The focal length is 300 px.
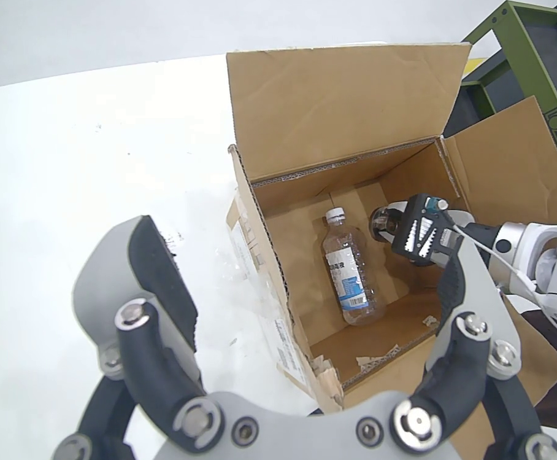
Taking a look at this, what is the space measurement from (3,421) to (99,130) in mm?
378

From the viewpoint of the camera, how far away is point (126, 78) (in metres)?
0.455

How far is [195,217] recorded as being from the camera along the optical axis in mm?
449

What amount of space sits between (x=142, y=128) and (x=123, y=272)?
1.394 feet

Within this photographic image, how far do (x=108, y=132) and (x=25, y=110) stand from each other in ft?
0.350

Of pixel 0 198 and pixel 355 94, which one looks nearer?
pixel 355 94

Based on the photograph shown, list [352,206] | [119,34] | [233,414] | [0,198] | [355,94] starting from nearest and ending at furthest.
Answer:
[233,414] → [355,94] → [0,198] → [352,206] → [119,34]

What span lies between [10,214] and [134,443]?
0.327 metres

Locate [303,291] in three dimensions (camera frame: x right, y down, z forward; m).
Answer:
(0.041, 0.097, 0.466)

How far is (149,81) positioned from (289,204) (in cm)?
28.9

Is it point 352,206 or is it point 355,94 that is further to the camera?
point 352,206

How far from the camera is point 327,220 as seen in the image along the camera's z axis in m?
0.468

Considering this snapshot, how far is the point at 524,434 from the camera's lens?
0.207ft

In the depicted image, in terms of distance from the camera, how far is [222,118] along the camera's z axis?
19.23 inches

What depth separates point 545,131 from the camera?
0.311 m

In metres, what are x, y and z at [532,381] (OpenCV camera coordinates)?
(0.285, 0.172, 0.290)

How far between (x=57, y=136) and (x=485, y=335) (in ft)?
1.707

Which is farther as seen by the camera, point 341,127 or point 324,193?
point 324,193

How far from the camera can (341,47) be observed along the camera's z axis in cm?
25.9

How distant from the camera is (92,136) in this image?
1.409ft

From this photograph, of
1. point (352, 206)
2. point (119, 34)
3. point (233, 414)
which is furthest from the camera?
point (119, 34)

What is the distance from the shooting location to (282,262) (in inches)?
18.33

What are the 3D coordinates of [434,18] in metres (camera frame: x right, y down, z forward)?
(0.944, -1.297, 1.630)
